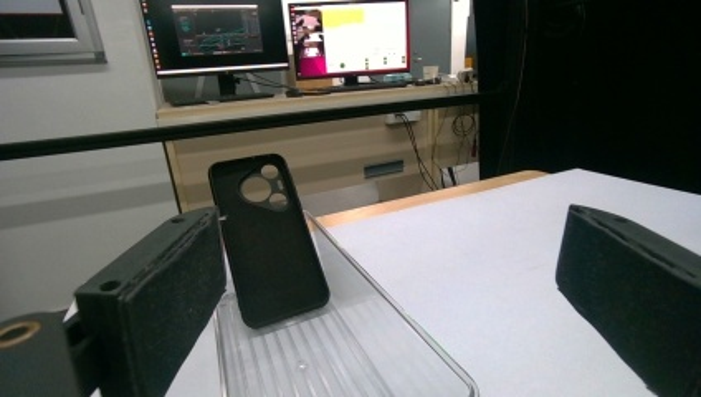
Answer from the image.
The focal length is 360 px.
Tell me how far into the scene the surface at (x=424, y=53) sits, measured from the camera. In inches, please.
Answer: About 112.5 inches from the camera.
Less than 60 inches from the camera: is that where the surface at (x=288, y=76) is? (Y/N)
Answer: N
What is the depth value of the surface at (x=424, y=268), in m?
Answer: The camera is 0.384 meters from the surface at (x=424, y=268).
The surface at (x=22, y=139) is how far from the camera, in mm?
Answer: Maybe 1113 millimeters.
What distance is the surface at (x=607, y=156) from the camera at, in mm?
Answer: Roughly 1283 millimeters.
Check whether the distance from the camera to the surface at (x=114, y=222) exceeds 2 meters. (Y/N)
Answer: N
